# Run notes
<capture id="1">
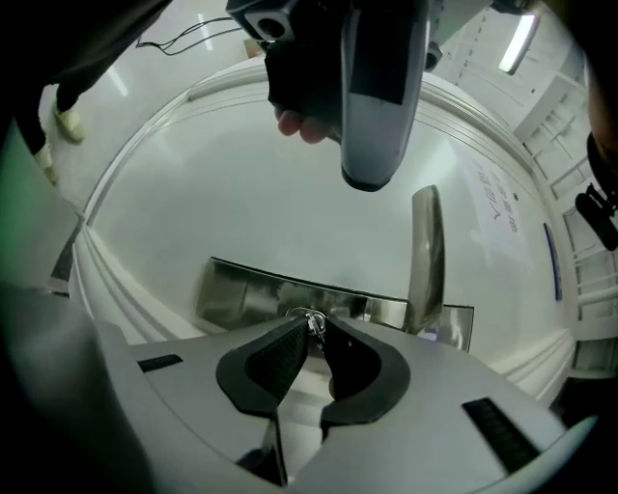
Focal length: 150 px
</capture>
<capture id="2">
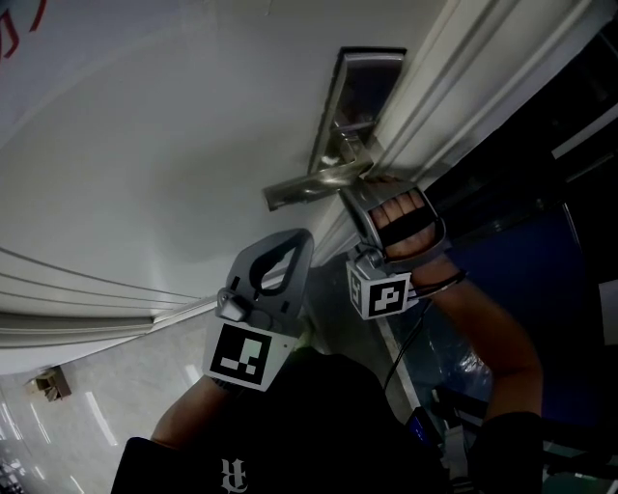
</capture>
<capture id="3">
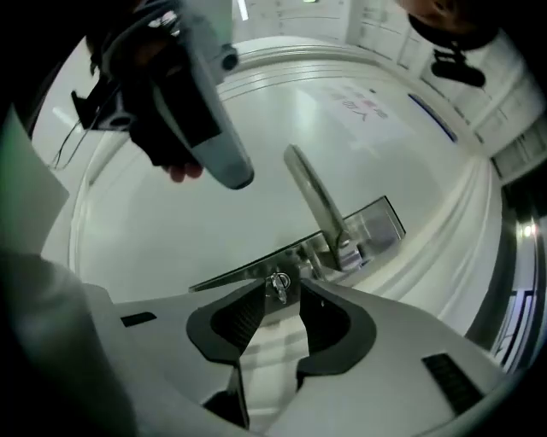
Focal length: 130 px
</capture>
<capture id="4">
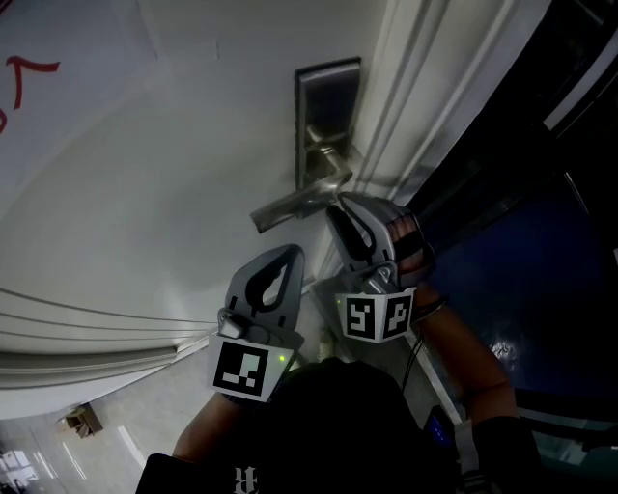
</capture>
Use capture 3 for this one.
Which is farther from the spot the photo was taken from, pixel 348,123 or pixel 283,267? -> pixel 348,123
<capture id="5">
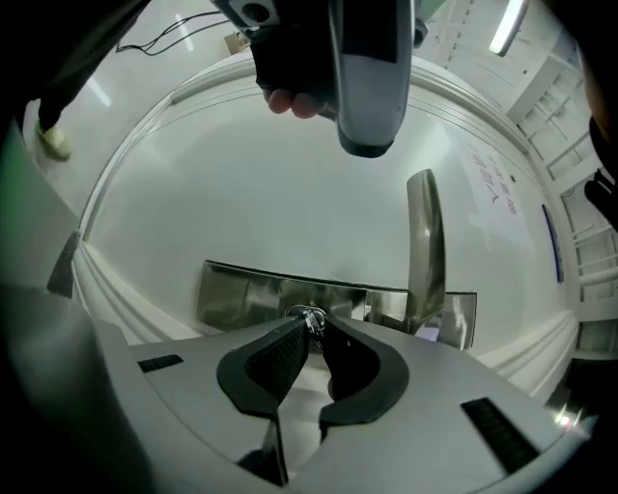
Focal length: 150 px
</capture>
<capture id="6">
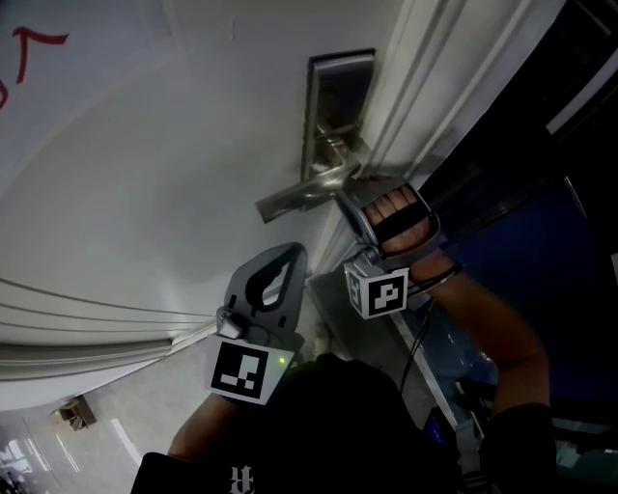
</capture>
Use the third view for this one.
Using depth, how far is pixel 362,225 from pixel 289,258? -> 0.111 m
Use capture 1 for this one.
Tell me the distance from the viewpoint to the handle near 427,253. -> 0.082 m
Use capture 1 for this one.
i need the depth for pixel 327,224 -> 0.167 m
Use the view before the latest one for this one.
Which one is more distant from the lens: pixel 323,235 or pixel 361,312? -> pixel 323,235
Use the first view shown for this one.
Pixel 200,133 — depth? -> 0.276 m
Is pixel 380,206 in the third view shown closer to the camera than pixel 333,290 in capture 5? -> no
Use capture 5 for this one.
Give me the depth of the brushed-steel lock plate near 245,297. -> 0.137 m
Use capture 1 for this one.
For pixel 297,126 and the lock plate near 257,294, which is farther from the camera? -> the lock plate near 257,294
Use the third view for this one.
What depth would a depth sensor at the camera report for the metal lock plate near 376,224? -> 0.156 m
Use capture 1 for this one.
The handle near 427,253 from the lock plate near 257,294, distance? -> 0.153 m
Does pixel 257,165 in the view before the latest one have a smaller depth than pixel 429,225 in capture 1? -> no
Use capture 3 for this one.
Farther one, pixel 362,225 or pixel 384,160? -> pixel 384,160
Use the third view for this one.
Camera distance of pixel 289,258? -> 0.151 m
